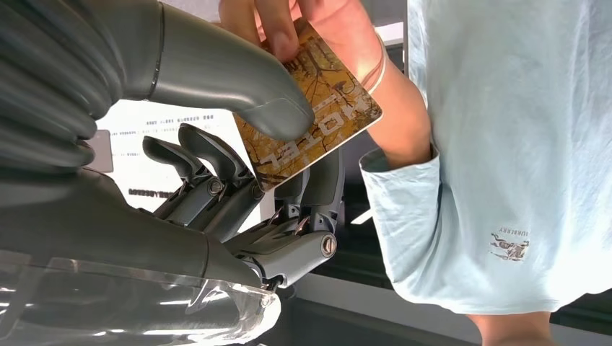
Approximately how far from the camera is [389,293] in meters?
3.04

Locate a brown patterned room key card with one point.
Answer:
(332,108)
